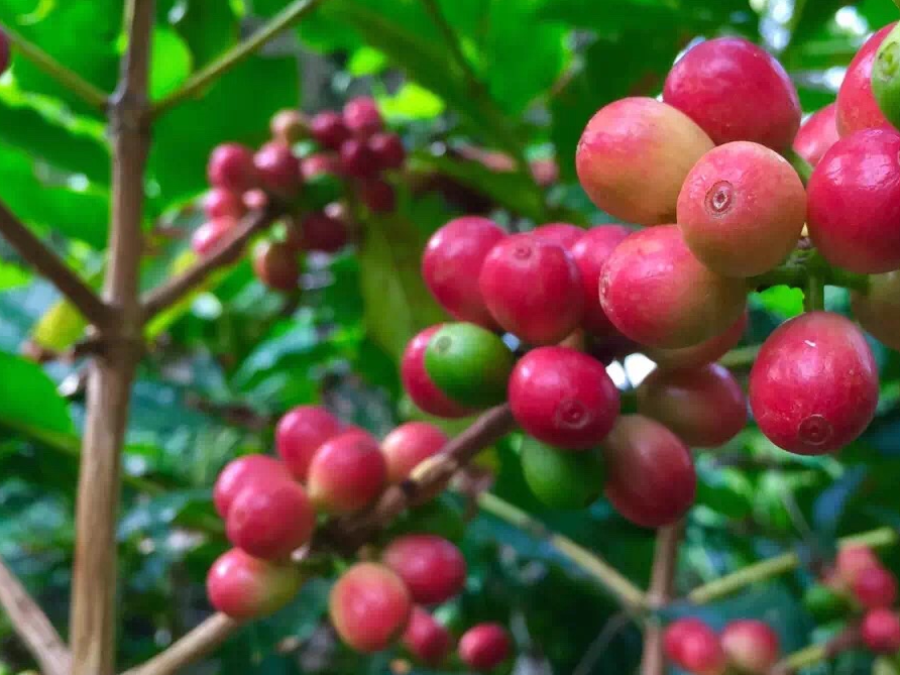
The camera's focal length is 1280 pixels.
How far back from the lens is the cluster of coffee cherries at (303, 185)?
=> 315 mm
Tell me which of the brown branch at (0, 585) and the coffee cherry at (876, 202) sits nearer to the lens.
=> the coffee cherry
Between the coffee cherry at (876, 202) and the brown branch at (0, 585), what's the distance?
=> 180 mm
